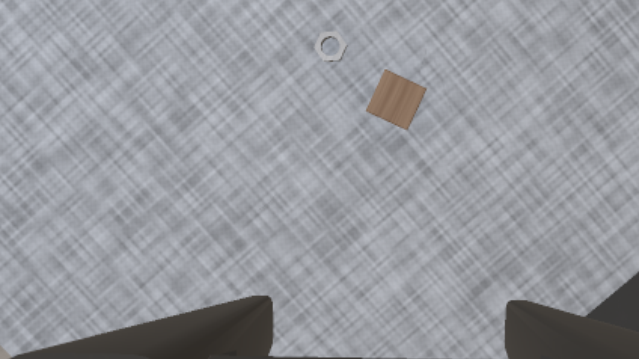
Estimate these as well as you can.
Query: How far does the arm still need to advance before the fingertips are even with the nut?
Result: 18.1cm
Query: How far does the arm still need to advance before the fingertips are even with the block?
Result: 16.5cm
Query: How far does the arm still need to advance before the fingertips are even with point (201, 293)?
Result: 18.6cm
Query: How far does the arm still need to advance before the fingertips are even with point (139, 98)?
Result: 18.7cm
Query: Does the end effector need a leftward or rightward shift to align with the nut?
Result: left
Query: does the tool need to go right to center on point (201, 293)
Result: no
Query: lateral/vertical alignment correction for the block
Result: right 0.3cm / up 6.0cm
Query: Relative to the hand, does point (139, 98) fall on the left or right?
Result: left
